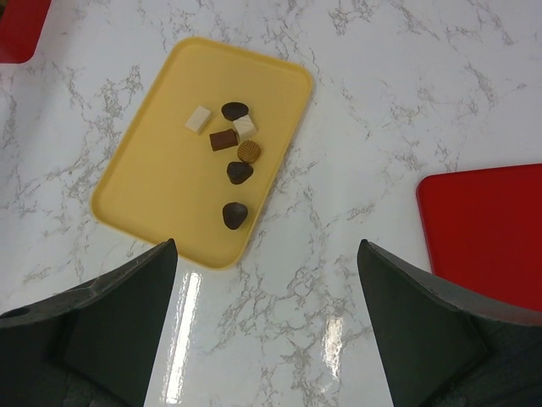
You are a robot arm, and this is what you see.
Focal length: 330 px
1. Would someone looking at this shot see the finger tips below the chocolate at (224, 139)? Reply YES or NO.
YES
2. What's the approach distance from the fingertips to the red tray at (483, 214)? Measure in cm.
about 16.5 cm
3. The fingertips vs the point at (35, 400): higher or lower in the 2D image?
higher
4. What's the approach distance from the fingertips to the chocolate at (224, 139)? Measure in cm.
about 27.4 cm
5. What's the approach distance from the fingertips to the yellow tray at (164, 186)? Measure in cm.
about 22.6 cm
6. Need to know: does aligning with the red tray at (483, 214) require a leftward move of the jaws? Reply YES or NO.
NO
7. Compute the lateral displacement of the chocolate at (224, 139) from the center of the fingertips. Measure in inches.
2.2 in left
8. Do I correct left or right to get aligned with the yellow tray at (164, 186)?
left
